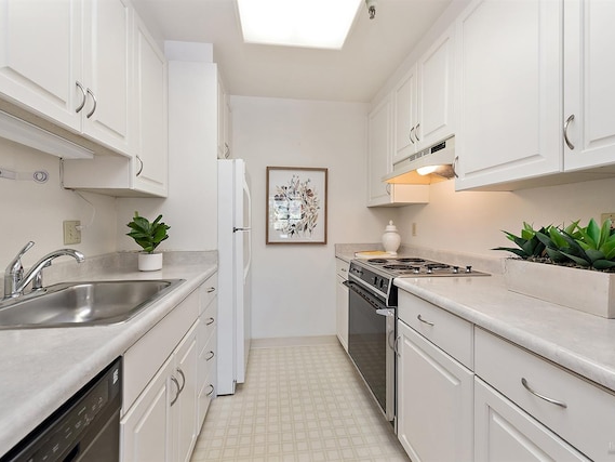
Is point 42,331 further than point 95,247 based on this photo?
No

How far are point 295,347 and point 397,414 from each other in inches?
57.4

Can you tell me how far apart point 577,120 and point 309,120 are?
2250 millimetres

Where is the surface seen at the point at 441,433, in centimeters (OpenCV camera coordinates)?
(50, 76, 110)

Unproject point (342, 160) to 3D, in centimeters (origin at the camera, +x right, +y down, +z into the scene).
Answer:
(35, -72, 296)

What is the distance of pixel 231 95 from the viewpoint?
277 cm

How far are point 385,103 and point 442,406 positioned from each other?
2.25 m

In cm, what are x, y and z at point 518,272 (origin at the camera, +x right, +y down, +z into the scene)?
(82, 16, 115)

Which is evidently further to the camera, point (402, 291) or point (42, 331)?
point (402, 291)

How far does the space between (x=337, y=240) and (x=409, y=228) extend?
69cm

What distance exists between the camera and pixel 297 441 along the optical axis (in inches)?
61.5

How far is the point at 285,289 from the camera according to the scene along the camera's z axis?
2.85 meters

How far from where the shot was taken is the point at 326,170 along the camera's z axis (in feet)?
9.54

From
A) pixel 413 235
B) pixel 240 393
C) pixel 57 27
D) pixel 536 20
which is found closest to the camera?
pixel 57 27

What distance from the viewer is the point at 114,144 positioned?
1.25 metres

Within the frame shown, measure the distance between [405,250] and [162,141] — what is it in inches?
87.3

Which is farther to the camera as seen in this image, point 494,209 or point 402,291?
point 494,209

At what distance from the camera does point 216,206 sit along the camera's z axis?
196cm

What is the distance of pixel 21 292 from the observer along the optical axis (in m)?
1.00

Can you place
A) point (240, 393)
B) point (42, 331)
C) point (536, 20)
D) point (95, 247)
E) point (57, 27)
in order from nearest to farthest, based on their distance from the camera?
point (42, 331)
point (57, 27)
point (536, 20)
point (95, 247)
point (240, 393)

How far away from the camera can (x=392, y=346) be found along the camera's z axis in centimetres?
150

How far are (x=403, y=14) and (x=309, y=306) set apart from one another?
241cm

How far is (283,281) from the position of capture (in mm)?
2852
